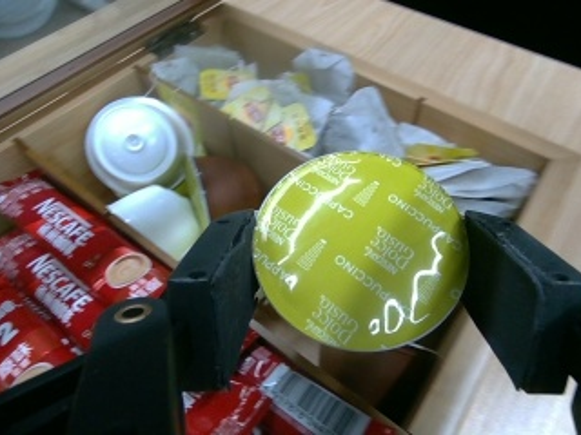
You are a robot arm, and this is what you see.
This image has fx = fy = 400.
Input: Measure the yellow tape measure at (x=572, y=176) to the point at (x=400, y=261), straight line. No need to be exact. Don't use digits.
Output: Not visible.
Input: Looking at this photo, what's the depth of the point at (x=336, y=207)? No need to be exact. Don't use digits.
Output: Nine centimetres.
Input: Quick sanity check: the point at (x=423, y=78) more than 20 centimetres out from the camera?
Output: Yes.
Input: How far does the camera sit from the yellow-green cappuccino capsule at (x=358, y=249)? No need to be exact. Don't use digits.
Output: Eight centimetres.
